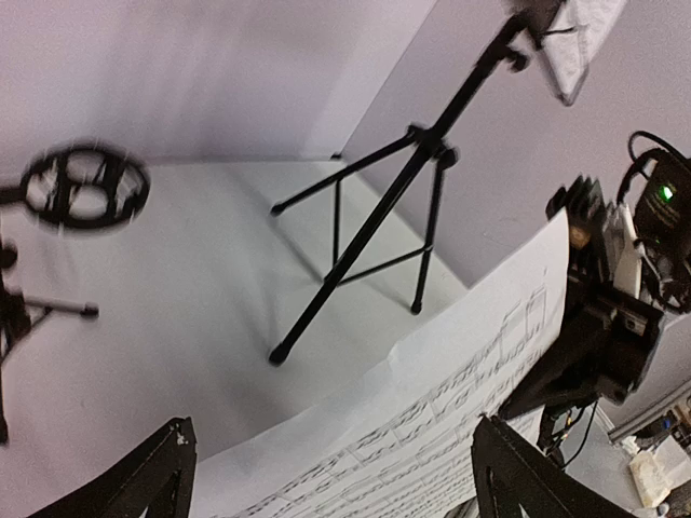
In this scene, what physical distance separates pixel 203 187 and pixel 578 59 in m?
0.647

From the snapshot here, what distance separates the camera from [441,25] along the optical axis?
0.758 meters

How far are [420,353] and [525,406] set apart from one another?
0.113 metres

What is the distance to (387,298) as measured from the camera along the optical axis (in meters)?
0.635

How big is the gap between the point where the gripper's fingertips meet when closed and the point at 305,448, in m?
0.027

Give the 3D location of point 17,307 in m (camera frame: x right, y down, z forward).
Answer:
(-0.290, 0.050, 0.247)

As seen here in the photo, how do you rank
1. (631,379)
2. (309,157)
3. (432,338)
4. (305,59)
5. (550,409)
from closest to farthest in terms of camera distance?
(432,338) < (631,379) < (550,409) < (305,59) < (309,157)

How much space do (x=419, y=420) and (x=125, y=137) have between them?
24.46 inches

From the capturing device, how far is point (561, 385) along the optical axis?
189 mm

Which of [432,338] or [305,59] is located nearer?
[432,338]

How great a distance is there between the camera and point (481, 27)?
69.9cm

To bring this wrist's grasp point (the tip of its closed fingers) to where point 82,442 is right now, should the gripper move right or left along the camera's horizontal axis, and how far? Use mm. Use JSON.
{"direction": "left", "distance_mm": 232}

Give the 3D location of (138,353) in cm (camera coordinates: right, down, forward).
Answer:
(-21.2, 10.9, 34.9)

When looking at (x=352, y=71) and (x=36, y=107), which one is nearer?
(x=36, y=107)

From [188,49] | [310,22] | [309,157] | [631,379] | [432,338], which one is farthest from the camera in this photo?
[309,157]

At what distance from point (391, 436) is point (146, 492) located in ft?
0.311

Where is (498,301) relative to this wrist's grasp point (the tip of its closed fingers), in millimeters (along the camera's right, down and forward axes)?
(62, -34, 36)

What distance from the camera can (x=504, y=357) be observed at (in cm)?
14.7

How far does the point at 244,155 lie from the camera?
77.4cm

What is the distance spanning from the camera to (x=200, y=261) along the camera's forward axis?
0.489m

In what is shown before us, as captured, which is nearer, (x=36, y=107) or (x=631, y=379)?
(x=631, y=379)

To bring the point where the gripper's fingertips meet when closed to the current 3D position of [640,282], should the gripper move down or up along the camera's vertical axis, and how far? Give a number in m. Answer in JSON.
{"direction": "up", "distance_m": 0.034}

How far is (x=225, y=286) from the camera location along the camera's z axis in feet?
1.571

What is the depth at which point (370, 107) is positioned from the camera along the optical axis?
0.937m

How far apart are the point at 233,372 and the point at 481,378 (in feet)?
1.044

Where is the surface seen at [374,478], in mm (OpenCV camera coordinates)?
(17, 98, 138)

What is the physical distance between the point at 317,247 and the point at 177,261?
25.7 cm
